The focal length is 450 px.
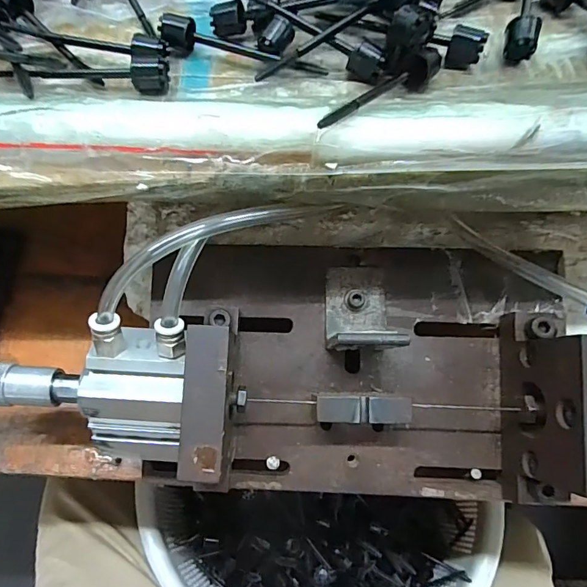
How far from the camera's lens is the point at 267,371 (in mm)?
269

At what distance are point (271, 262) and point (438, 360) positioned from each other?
0.117m

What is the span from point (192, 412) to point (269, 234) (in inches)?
5.57

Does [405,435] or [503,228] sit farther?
[503,228]

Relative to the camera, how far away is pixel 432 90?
23.7 cm

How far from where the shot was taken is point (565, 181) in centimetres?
21.7

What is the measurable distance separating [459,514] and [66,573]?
388 millimetres

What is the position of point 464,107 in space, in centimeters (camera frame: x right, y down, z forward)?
(7.2, -7.9, 21.2)

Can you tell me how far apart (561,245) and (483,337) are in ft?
0.278

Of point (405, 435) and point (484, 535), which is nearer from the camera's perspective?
point (405, 435)

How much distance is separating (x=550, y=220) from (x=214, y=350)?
23.9 cm

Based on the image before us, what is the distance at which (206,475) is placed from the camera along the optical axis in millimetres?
190

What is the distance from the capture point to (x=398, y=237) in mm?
304

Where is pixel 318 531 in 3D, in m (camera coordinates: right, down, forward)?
(0.020, 0.204, 0.372)

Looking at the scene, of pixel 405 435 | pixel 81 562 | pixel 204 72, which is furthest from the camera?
pixel 81 562

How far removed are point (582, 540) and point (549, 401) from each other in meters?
0.867

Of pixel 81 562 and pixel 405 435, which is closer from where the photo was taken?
pixel 405 435

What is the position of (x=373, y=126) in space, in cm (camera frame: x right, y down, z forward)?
(3.2, -7.0, 20.2)

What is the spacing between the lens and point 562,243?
310 millimetres

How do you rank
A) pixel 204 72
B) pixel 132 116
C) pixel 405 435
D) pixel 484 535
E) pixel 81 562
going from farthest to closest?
pixel 484 535
pixel 81 562
pixel 405 435
pixel 204 72
pixel 132 116

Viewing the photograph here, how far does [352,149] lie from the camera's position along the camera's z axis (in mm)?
202

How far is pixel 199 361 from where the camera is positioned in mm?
198

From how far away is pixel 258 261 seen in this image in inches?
11.36
